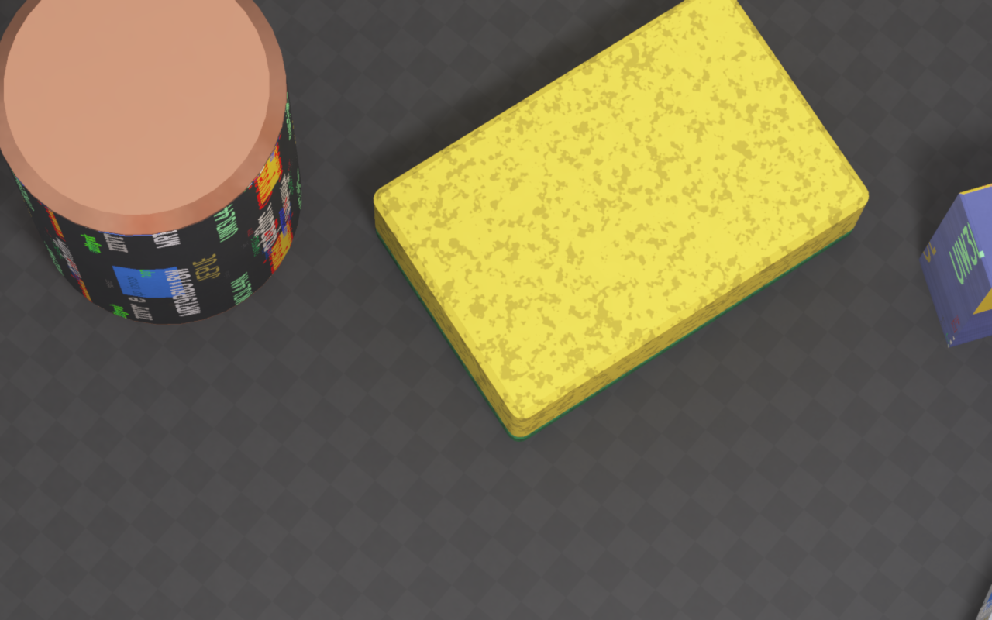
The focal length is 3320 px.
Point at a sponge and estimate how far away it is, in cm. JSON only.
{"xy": [618, 211], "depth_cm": 89.5}
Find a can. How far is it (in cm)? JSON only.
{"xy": [153, 149], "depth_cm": 82.0}
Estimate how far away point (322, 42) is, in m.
0.94
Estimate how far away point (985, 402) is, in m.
0.92
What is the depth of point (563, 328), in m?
0.89
